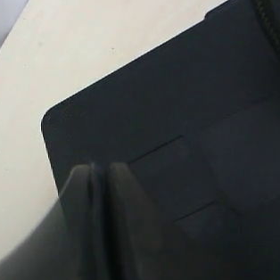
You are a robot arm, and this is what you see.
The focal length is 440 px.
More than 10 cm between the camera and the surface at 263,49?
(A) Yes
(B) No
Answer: A
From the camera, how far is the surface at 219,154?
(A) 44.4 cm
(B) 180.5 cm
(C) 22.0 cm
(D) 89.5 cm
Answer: C
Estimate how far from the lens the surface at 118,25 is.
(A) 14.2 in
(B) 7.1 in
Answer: A
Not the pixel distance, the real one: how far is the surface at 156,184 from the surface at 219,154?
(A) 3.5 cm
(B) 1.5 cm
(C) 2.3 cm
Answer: A
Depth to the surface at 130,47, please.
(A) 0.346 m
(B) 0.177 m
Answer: A
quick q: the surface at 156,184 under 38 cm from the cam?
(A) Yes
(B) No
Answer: A
